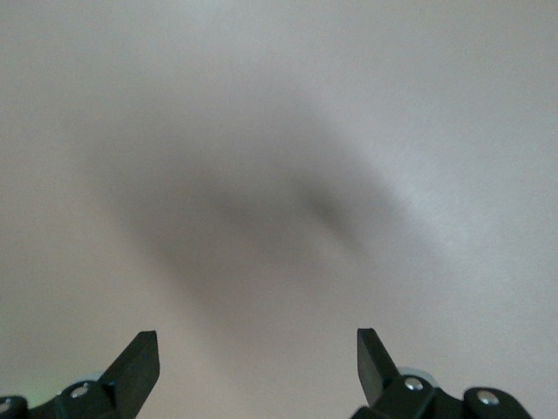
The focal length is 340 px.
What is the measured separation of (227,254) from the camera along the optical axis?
0.38 m

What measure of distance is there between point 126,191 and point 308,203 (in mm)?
220

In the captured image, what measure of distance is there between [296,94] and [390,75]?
0.09 meters

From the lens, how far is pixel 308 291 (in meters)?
0.35

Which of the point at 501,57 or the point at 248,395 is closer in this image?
the point at 501,57

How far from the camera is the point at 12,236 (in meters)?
0.45

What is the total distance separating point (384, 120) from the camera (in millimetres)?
324

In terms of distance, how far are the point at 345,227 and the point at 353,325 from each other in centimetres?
10.1

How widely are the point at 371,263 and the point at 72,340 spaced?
0.39m

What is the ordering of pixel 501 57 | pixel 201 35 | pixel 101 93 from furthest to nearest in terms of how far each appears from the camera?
pixel 101 93 > pixel 201 35 > pixel 501 57

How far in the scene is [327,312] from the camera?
351mm

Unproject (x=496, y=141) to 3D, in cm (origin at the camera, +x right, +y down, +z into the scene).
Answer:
(19.4, -6.2, 30.2)

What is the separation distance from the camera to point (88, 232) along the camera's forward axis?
0.42m

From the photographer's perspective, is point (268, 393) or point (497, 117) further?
point (268, 393)

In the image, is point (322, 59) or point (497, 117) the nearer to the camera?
point (497, 117)

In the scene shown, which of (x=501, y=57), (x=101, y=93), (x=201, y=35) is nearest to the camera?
(x=501, y=57)

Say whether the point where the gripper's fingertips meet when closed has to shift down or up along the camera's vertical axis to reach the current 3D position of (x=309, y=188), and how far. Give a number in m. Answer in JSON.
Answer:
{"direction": "up", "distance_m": 0.082}

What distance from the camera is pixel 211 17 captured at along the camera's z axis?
0.36 m

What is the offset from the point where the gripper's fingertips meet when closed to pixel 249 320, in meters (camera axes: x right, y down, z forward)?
(-0.024, 0.062, 0.210)

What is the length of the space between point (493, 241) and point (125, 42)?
44.6 cm

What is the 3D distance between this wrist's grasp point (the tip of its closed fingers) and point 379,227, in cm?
20.5

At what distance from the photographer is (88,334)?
42.9cm

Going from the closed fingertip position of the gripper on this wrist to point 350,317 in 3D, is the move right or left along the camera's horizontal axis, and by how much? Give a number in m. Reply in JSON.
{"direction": "right", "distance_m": 0.081}

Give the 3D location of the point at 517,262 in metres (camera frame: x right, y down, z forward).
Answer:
(0.215, 0.047, 0.303)

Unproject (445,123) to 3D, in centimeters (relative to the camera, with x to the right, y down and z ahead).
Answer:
(15.2, -8.1, 31.1)

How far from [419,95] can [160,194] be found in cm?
29.4

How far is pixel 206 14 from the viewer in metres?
0.36
